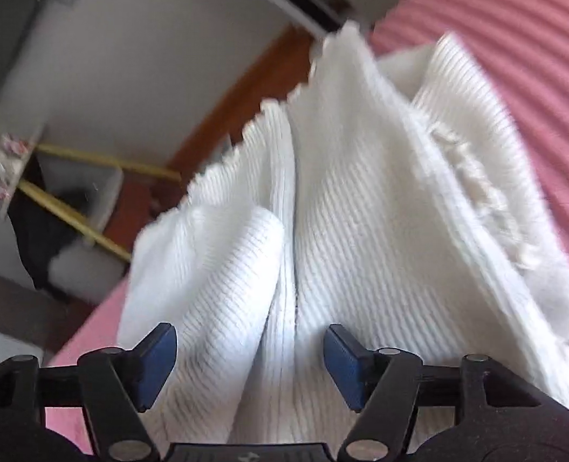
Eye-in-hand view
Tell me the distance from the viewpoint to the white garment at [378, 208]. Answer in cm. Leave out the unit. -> 13.8
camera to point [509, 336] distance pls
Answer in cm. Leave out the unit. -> 9.1
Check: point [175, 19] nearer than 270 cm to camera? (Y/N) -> Y
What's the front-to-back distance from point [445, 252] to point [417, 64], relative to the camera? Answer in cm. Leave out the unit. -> 5.2
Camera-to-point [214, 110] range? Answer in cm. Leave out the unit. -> 161.2
